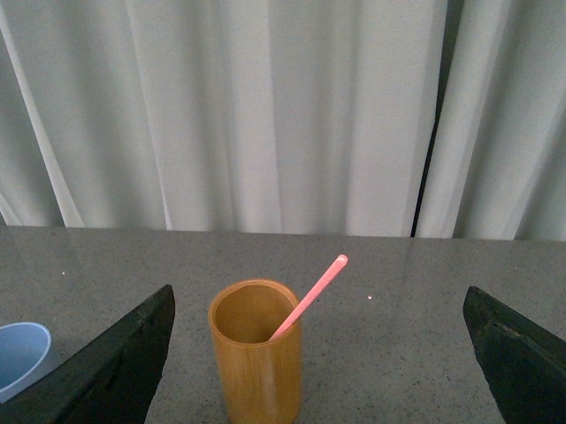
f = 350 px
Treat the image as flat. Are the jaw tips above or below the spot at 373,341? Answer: above
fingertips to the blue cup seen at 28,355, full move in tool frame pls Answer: left: 25.5 cm / down: 21.7 cm / forward: 14.8 cm
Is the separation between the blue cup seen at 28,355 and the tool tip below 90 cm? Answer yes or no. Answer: yes
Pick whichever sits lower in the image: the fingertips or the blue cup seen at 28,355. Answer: the blue cup seen at 28,355
